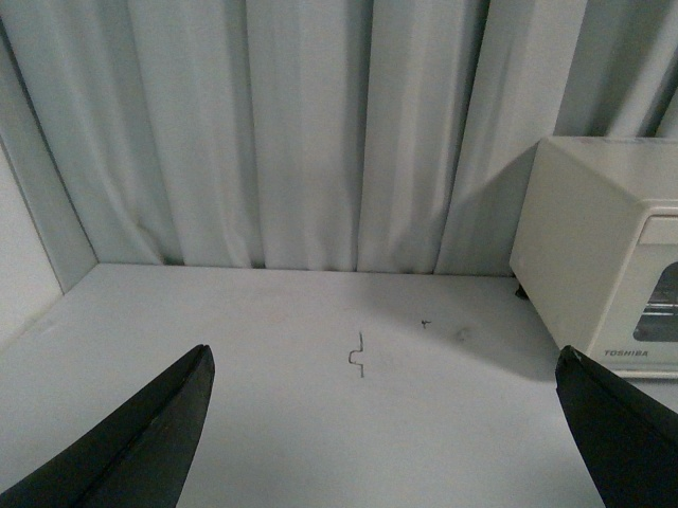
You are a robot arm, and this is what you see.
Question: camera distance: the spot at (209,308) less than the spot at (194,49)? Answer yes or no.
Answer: No.

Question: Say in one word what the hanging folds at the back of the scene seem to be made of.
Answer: Fabric

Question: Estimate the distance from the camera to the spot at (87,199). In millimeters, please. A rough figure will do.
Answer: Estimated at 530 mm.

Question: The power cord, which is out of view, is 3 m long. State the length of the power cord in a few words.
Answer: 3 m

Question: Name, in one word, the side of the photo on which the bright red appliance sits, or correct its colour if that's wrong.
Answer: White

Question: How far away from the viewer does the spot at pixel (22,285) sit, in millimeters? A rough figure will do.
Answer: About 477 mm from the camera.

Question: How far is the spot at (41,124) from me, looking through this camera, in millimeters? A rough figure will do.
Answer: Depth: 475 mm.

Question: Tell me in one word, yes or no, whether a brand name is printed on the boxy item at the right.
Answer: Yes

